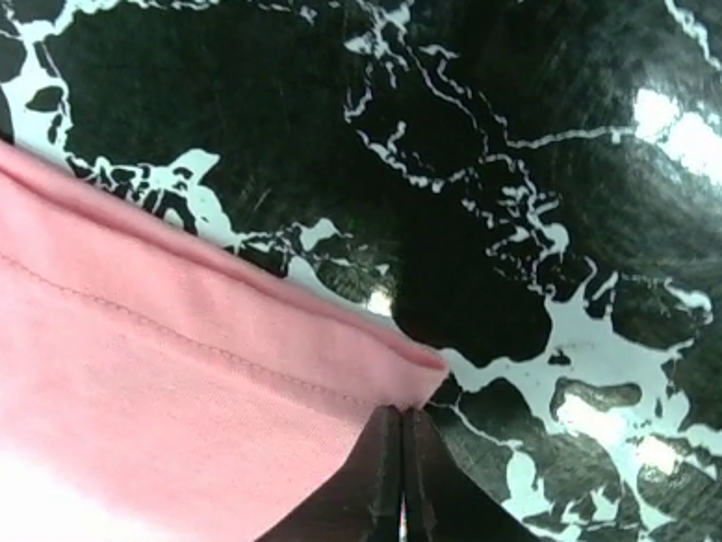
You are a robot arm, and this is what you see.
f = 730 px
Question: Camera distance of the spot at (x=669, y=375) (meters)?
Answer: About 0.134 meters

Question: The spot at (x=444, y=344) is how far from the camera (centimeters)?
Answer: About 14.2 centimeters

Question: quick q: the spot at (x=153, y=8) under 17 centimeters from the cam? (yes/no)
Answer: Yes

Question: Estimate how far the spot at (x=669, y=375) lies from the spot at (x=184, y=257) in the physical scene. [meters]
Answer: About 0.097 meters

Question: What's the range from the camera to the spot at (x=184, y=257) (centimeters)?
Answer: About 14.8 centimeters

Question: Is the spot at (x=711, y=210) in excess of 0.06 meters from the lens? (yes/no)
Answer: Yes

